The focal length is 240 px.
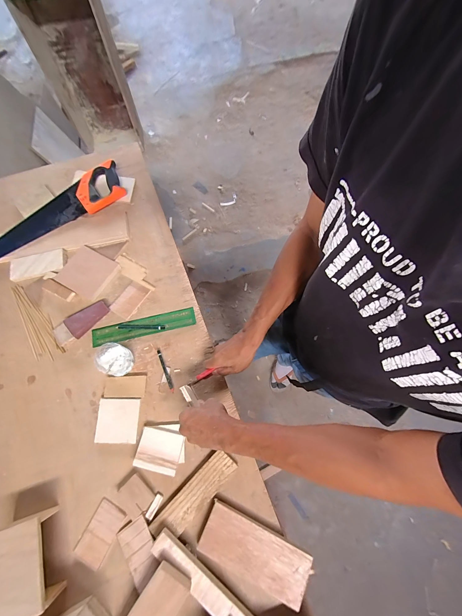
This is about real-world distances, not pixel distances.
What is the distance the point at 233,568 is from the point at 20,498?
43.2 centimetres

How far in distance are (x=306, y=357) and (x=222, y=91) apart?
2415mm

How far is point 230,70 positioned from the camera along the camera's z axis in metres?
2.094

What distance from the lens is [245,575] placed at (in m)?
0.401

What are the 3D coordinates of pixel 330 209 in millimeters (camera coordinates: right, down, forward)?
(115, -113, 286)

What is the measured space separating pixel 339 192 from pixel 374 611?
5.150 feet

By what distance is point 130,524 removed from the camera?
43.2 cm

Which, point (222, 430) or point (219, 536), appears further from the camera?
point (219, 536)

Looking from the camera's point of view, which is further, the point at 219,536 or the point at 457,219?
the point at 219,536

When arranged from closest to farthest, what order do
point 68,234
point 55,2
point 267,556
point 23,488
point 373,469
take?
point 373,469
point 267,556
point 23,488
point 68,234
point 55,2

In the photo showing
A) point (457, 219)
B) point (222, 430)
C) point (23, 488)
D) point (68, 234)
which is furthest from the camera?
point (68, 234)

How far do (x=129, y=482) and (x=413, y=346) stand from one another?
0.536 m

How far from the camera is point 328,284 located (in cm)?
32.6

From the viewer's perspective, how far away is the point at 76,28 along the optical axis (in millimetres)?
1403

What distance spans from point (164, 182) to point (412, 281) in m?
1.851

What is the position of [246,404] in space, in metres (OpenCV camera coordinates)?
(0.081, 0.515, 1.250)

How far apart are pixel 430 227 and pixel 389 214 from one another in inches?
1.50

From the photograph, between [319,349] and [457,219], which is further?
[319,349]

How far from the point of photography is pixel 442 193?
0.561ft

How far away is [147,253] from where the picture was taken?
65.6cm

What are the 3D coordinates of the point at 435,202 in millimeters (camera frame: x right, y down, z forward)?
(143, -73, 176)

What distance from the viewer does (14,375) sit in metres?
0.535

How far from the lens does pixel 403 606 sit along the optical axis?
3.067 feet
